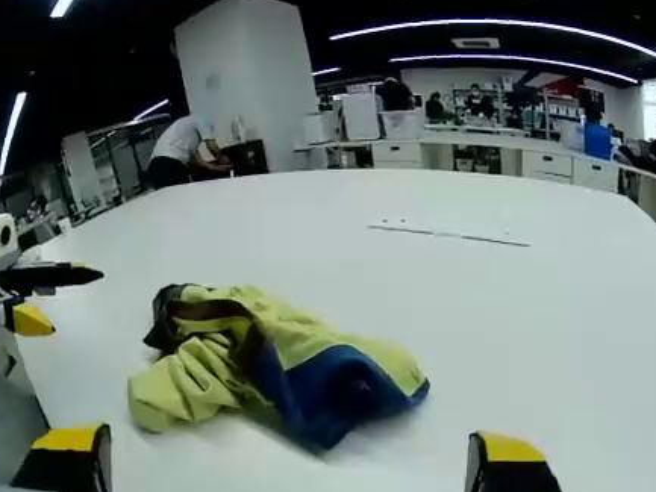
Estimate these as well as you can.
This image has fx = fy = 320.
Given the white tabletop at column 509, row 305 and the spot at column 115, row 200, the farther one from the lens is the spot at column 115, row 200.
Given the spot at column 265, row 106 and the spot at column 434, row 404, the farther one from the lens is the spot at column 265, row 106.
Given the spot at column 343, row 70 and the spot at column 376, row 397, the farther one from the lens is the spot at column 343, row 70.
Given the spot at column 205, row 338 and the spot at column 335, row 186, the farther one from the lens is the spot at column 335, row 186.
Straight-line distance, the white tabletop at column 509, row 305 to the spot at column 376, row 397: 21 centimeters.
The actual distance between the spot at column 205, row 338 and the spot at column 335, row 186 is close to 72 centimeters.
